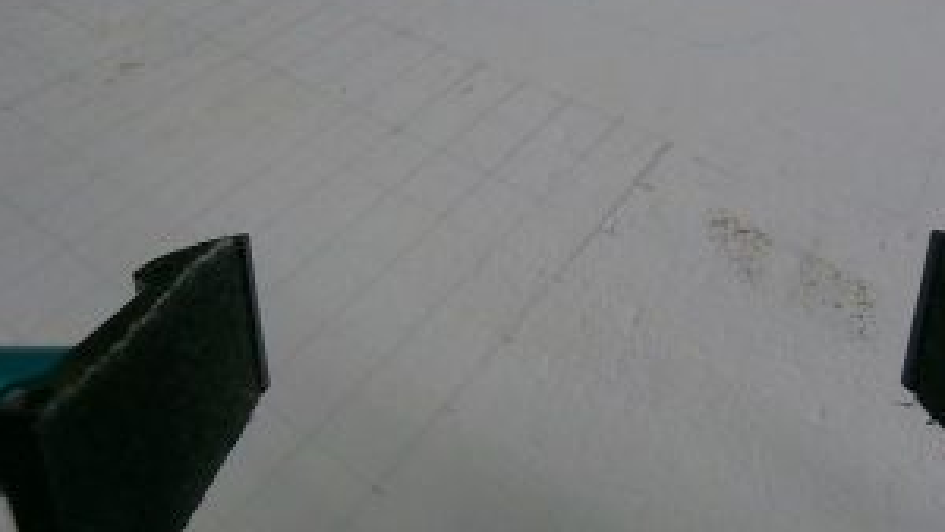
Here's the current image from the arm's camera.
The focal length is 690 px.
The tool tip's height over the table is 5.8 centimeters.
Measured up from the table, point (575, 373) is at 0.0 centimeters.
